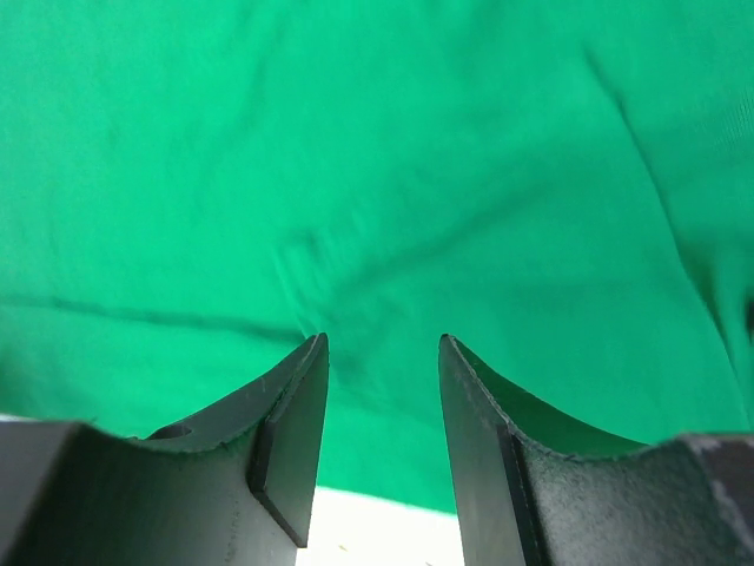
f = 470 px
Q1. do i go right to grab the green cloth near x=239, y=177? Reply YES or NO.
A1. NO

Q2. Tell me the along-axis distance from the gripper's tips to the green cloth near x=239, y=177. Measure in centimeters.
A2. 13.0 centimeters

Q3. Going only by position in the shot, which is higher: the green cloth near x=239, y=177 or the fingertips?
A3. the green cloth near x=239, y=177

